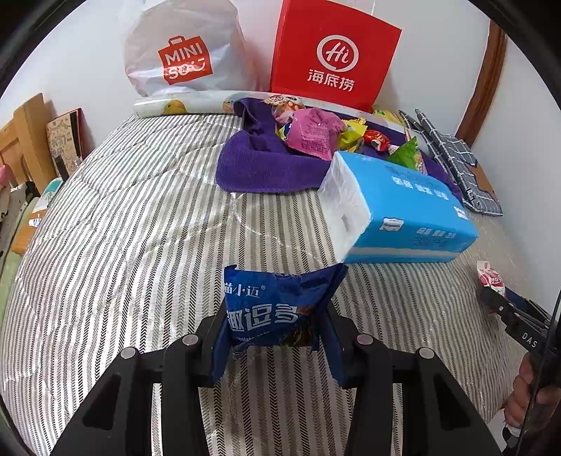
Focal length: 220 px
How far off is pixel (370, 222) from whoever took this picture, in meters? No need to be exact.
I'd say 0.13 m.
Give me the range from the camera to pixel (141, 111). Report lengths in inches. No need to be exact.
That's 11 in.
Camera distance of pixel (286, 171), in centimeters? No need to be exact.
The camera is 19 cm from pixel (286, 171).
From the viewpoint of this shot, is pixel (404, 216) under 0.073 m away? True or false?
False
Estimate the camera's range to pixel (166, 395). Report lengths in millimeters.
Somewhere near 45 mm.
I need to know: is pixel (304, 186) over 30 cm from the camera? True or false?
False
